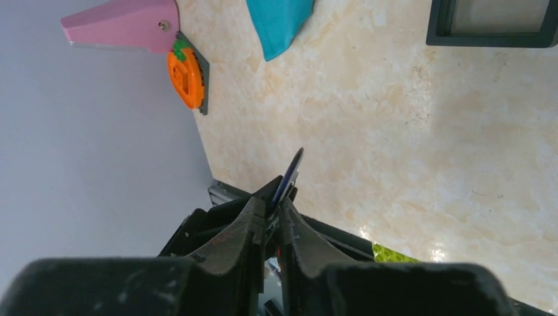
(1) Measured from the camera, is pixel (441, 38) farther than pixel (343, 87)?
Solution: no
(2) How far back from the lens is pixel (129, 27)?
Solution: roughly 53.9 centimetres
(3) Looking at this photo, what's the depth of pixel (39, 167)?
Solution: roughly 58.5 centimetres
(4) Can you tell how far pixel (158, 126) is from the camera?
Solution: roughly 71.4 centimetres
(5) Along the viewing direction, how far away is pixel (389, 174)?
Solution: roughly 29.4 centimetres
